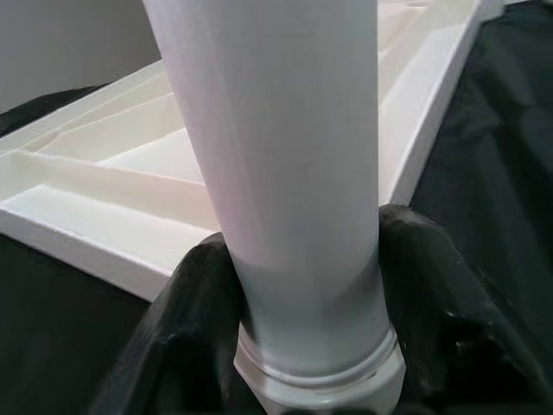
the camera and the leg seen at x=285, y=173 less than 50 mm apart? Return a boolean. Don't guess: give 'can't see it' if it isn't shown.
False
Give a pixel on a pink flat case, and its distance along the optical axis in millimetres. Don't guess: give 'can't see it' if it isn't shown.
can't see it
